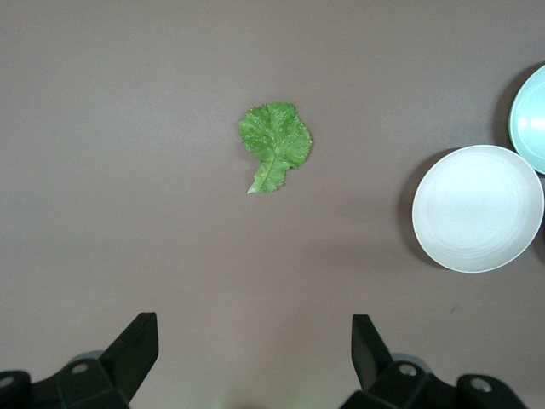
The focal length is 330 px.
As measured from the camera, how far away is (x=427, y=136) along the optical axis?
580 millimetres

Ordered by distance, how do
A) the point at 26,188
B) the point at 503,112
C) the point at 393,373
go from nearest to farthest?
the point at 393,373
the point at 503,112
the point at 26,188

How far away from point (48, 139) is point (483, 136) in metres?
0.784

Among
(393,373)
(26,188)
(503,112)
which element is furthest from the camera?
(26,188)

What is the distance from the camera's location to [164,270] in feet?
2.079

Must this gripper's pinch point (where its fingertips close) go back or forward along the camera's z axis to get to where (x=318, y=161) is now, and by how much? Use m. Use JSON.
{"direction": "forward", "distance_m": 0.429}

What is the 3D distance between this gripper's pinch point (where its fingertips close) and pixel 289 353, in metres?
0.536

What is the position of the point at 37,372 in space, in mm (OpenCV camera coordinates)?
(-491, 339, 675)

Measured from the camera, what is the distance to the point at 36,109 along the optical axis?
1.955 ft

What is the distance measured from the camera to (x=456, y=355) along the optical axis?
639 mm

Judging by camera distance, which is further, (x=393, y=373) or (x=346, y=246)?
(x=346, y=246)

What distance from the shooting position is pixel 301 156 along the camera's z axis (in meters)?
0.586

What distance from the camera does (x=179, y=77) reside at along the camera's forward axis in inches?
22.82

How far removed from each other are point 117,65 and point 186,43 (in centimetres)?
13.1

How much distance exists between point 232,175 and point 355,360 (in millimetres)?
490

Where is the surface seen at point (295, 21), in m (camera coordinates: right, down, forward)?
(0.034, -0.318, 0.560)

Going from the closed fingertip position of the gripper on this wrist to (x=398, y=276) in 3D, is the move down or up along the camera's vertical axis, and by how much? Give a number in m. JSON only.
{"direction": "down", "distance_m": 0.066}

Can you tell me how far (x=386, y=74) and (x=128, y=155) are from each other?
48.2 cm

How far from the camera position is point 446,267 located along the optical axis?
582 mm

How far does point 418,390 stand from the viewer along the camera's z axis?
9.6 centimetres

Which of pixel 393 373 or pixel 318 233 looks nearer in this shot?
pixel 393 373

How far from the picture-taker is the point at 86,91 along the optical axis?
58.8cm

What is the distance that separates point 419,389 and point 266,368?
2.045 feet

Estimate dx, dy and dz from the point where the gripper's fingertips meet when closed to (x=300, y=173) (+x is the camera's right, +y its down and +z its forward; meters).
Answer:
(0.055, -0.125, 0.434)

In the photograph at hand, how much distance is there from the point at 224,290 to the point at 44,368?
1.362 feet

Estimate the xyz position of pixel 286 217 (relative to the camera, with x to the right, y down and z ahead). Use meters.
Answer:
(0.021, 0.018, 0.611)
